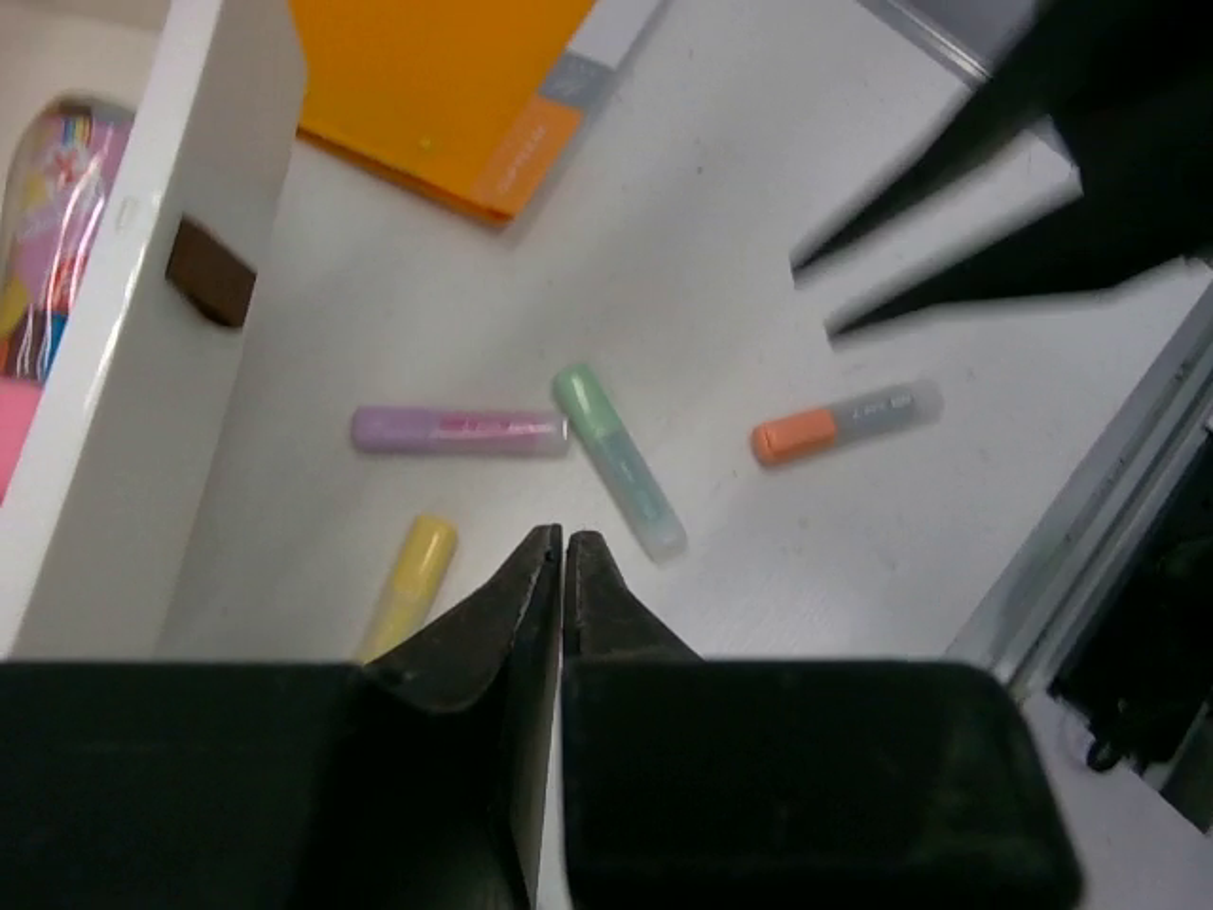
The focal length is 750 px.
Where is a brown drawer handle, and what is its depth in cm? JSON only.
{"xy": [209, 273], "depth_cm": 22.3}
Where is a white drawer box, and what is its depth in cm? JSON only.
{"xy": [103, 497], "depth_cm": 19.7}
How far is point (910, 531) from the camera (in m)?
0.428
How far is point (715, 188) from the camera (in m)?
0.477
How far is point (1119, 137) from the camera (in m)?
0.172
